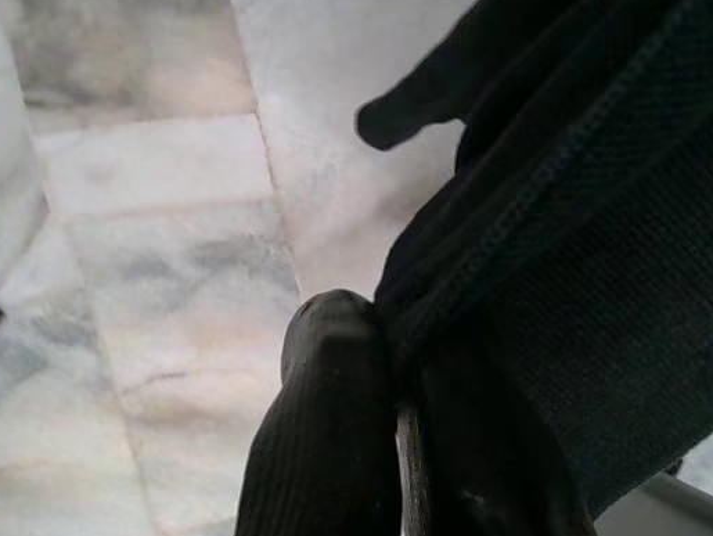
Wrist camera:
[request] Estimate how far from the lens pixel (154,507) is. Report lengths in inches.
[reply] 27.4
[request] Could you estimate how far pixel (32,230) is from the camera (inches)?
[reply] 27.9
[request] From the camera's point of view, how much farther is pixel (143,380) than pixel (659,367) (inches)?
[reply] 23.7
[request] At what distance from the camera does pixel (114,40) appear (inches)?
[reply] 27.7
